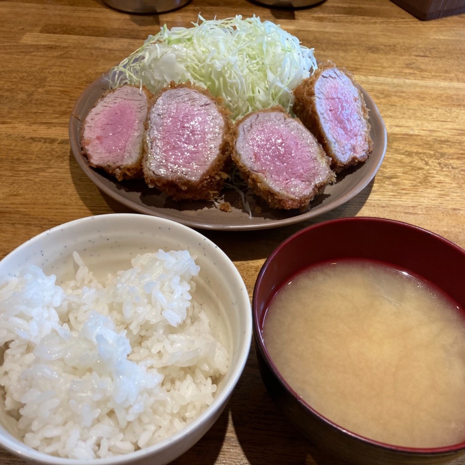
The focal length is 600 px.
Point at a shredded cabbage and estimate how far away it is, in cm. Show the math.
Position in the image: (223, 62)
Endpoints: (113, 68), (316, 65)
Size in pixels = √((316 - 113)² + (68 - 65)²) = 203 px
Physical size ≈ 17.1 cm
Distance from the camera = focal length · physical size / size in pixels = 600 · 17.1 / 203 = 50.5 cm
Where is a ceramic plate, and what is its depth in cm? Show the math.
Position in the image: (211, 210)
Endpoints: (85, 173), (364, 187)
Size in pixels = √((364 - 85)² + (187 - 173)²) = 279 px
Physical size ≈ 20.2 cm
Distance from the camera = focal length · physical size / size in pixels = 600 · 20.2 / 279 = 43.4 cm
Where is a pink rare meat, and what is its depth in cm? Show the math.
Position in the image: (187, 143)
Endpoints: (185, 84), (188, 197)
Size in pixels = √((188 - 185)² + (197 - 84)²) = 113 px
Physical size ≈ 8.4 cm
Distance from the camera = focal length · physical size / size in pixels = 600 · 8.4 / 113 = 44.6 cm
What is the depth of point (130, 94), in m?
0.485
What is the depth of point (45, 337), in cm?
31.2
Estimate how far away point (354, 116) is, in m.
0.481
